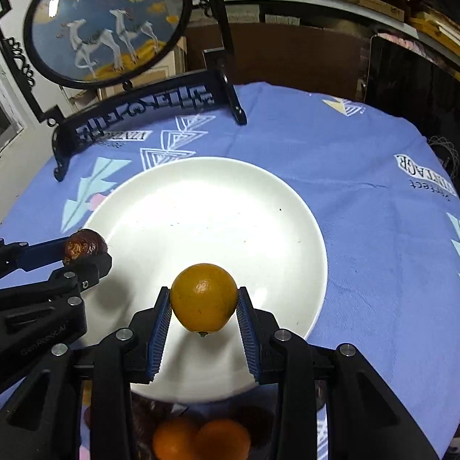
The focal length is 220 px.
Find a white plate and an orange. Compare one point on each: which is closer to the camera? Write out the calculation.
White plate: pixel (228, 213), depth ≈ 24.0 cm
Orange: pixel (204, 291), depth ≈ 10.0 cm
Depths: 10.0 < 24.0
Closer to the camera: orange
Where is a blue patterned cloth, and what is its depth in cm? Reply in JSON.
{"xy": [384, 190], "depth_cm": 21.9}
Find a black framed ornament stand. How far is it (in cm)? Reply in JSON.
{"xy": [200, 90], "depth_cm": 35.7}
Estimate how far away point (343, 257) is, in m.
0.195
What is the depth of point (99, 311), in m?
0.198
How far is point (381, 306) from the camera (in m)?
0.158
